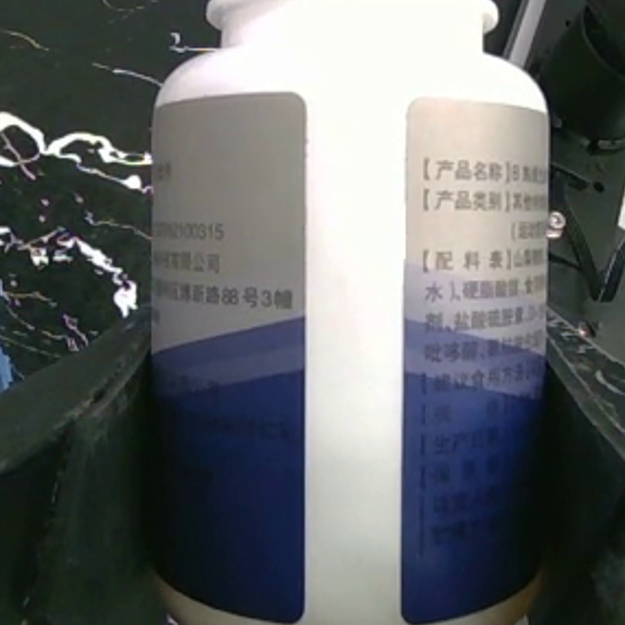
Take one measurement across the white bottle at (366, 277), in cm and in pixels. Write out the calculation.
Actual span ~ 4.6 cm
Edges: (154, 277), (544, 277)
Apparent span = 544 - 154 = 390 px
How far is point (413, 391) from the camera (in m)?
0.088
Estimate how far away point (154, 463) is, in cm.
7.2
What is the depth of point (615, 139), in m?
0.448
